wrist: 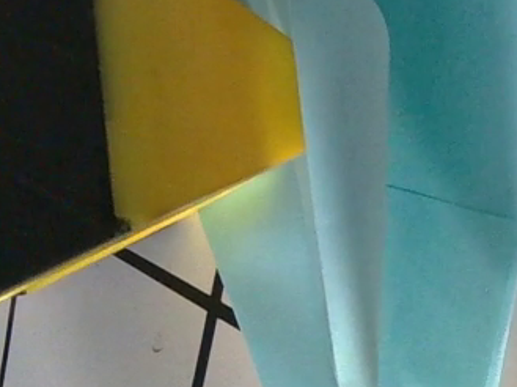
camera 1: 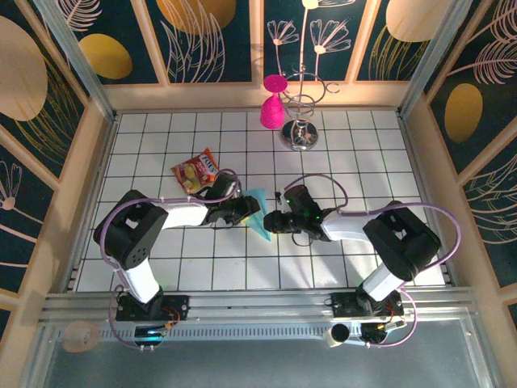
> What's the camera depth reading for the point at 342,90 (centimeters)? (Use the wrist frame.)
Somewhere near 11.7 centimetres.
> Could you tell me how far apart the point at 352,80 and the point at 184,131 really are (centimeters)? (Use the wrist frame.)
They're about 5.2 centimetres apart.
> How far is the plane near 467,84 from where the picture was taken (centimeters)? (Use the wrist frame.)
The camera is 10.3 centimetres from the plane near 467,84.
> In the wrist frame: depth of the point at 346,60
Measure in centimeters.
I'd say 11.7 centimetres.
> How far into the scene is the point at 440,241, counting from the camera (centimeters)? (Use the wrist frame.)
The depth is 10.4 centimetres.
